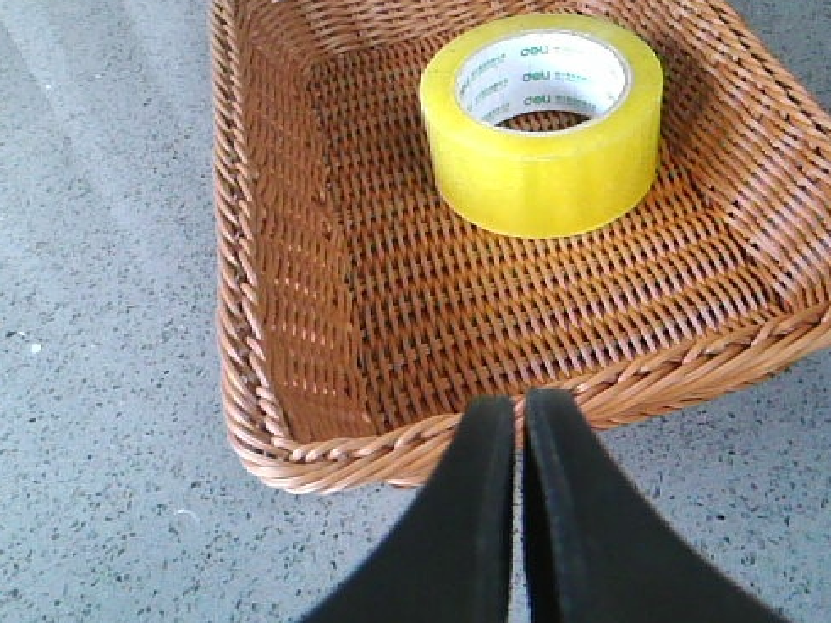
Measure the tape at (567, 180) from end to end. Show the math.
True size ≈ 10.2 cm
Opposite edges: (425, 126), (659, 126)
Size in the image = 659 − 425 = 234 px
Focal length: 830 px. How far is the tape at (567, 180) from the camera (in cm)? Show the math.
Distance from the camera = focal length × true size ÷ size in the image = 830 × 10.2 ÷ 234 = 36.2 cm
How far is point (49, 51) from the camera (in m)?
0.535
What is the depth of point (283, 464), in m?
0.240
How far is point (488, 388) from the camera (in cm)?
31.6
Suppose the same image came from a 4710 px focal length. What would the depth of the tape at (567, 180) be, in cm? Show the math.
Distance from the camera = focal length × true size ÷ size in the image = 4710 × 10.2 ÷ 234 = 205.3 cm
